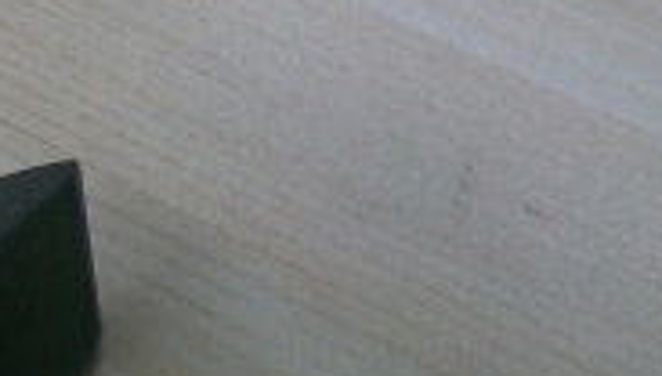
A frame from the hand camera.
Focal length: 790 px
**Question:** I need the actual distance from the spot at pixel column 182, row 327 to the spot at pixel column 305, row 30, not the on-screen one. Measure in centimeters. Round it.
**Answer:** ~5cm.

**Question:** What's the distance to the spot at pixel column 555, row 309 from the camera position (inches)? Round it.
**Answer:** ~4in.

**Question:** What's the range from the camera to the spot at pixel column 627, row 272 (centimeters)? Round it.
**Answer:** ~10cm.

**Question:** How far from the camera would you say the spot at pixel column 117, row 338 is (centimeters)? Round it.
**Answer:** ~10cm.

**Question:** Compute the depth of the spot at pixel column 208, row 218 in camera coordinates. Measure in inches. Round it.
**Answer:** ~4in.

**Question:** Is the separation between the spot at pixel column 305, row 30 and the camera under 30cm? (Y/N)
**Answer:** Y.

